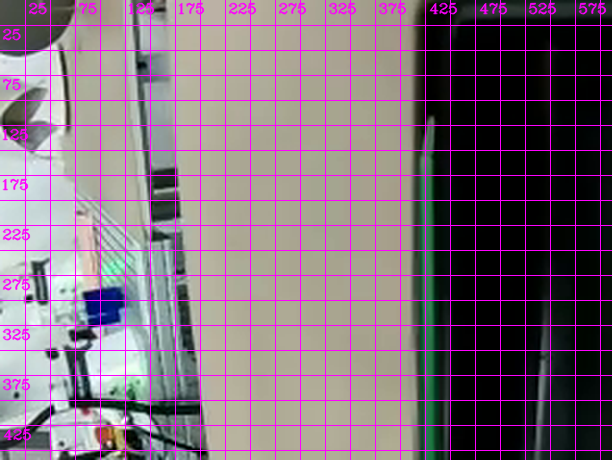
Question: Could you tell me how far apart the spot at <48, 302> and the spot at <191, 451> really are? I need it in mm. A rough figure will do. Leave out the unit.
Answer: 870

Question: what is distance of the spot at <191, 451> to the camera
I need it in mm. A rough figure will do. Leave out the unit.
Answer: 1581

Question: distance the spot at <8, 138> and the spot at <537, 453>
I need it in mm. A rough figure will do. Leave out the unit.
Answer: 1485

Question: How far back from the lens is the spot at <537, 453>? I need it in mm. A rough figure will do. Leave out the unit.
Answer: 214

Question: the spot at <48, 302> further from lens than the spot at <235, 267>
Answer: Yes

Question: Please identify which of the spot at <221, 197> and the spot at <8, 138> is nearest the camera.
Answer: spot at <221, 197>

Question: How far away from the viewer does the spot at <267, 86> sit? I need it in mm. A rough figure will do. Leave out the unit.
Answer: 382

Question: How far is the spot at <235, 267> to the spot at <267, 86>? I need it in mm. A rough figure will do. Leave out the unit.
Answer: 119

